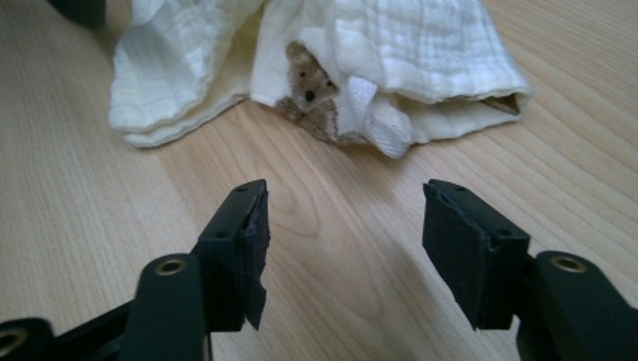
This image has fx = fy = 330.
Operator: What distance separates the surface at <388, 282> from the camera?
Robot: Depth: 11.3 centimetres.
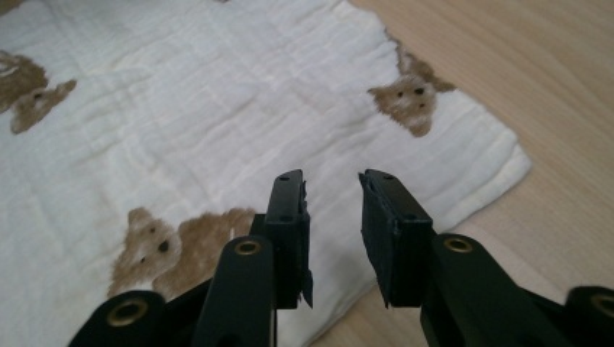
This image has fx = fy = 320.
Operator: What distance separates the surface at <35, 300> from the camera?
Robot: Depth: 13.4 centimetres.
